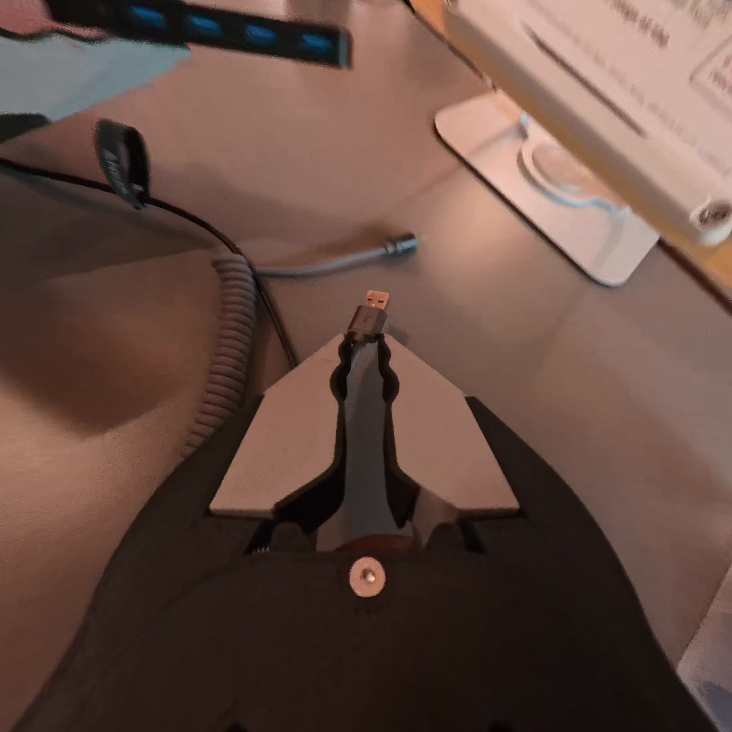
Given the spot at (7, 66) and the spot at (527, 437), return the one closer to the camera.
The spot at (7, 66)
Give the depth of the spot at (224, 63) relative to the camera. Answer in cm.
24.9 cm
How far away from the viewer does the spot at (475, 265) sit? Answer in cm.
23.3 cm
